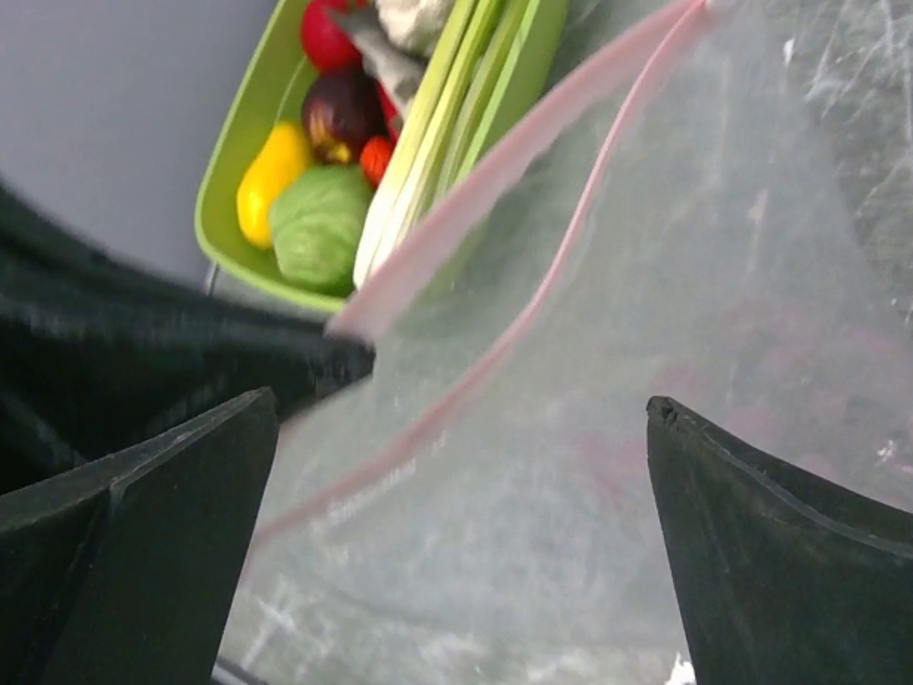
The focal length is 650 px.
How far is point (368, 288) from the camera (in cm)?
19.4
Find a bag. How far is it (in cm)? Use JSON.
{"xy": [458, 558], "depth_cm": 45.7}
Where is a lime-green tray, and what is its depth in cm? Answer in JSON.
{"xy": [279, 76], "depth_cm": 60.1}
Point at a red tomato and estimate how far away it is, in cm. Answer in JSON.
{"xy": [332, 54], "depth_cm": 56.2}
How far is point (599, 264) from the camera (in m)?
0.460
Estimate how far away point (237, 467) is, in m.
0.128
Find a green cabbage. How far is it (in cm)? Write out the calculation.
Pixel: (319, 209)
Edge pixels: (302, 285), (328, 166)
Apparent size = √((328 − 302)² + (285 − 166)²) = 122 px
Actual size ≈ 9.8 cm
Depth = focal length × actual size ÷ apparent size = 650 × 9.8 ÷ 122 = 52.2 cm
